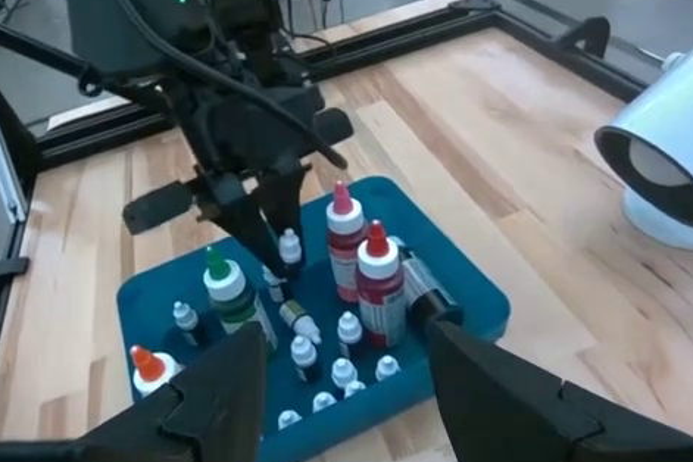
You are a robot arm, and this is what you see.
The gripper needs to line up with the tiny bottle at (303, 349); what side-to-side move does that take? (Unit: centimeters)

left: 1.1 cm

